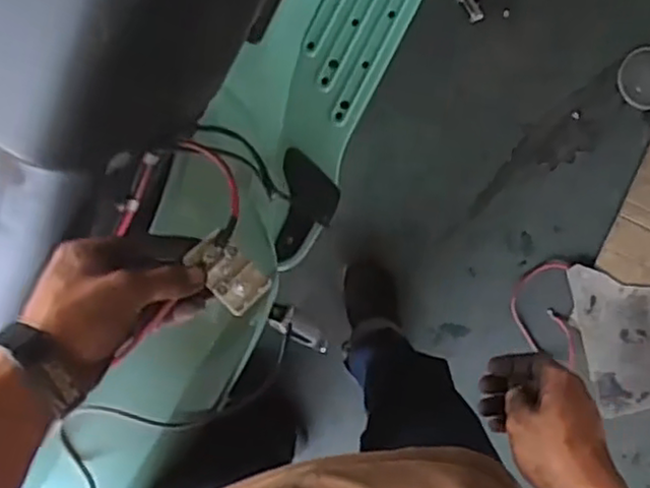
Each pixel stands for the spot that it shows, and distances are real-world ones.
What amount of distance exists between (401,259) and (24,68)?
3.294 feet

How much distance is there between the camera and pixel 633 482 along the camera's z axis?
1333 mm

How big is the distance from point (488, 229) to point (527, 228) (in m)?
0.080

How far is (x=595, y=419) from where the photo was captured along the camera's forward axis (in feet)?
1.482

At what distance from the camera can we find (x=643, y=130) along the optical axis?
1.287m

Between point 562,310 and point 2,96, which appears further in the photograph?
point 562,310

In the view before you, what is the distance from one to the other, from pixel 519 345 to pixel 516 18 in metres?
0.625

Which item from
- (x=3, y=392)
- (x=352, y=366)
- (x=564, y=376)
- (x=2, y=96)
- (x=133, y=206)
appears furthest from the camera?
(x=352, y=366)

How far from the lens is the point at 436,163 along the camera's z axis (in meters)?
1.302

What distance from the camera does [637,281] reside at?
130.1cm

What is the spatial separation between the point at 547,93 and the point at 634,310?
1.535 feet

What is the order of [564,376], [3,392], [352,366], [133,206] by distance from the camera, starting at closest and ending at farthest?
[3,392] < [564,376] < [133,206] < [352,366]

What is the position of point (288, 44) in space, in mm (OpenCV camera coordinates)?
(-42, -257, 910)

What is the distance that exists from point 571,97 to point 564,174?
0.151 metres

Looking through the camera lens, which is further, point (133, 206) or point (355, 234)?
point (355, 234)

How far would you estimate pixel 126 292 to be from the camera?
45.5cm

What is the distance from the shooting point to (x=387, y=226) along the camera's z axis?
4.259 ft

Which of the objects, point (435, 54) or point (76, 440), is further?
point (435, 54)

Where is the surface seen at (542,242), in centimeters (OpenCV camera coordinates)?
(43.4, -0.3, 131.4)

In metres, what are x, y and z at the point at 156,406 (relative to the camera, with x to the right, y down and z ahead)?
(-0.143, 0.142, 0.624)

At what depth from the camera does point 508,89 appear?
1.287m

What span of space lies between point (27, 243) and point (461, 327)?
3.138 feet

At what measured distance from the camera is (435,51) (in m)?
1.261
